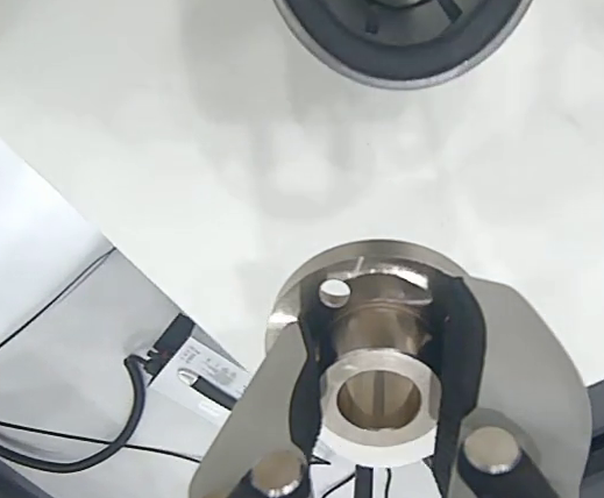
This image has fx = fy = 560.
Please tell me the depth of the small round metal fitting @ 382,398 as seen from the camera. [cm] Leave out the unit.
12.2

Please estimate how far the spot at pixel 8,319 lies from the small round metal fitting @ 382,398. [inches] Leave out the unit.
21.6

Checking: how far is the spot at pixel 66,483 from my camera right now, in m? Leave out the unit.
1.139

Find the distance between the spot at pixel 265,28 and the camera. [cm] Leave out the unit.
17.9

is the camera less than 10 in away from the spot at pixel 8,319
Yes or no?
no

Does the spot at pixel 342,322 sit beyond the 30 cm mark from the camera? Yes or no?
no

